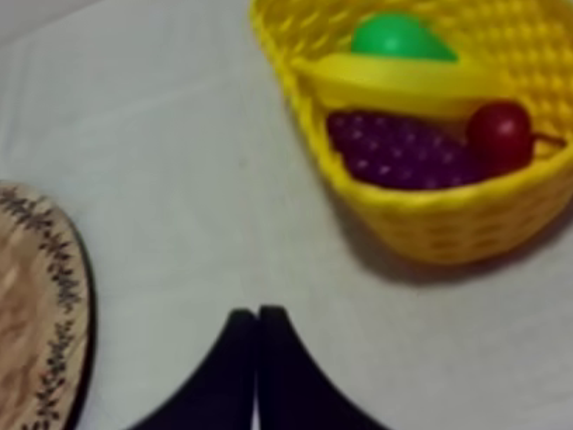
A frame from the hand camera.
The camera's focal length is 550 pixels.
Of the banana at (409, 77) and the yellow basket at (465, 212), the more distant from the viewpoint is the banana.
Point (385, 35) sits 340 millimetres from the camera.
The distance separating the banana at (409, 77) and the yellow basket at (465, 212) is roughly 125 millimetres.
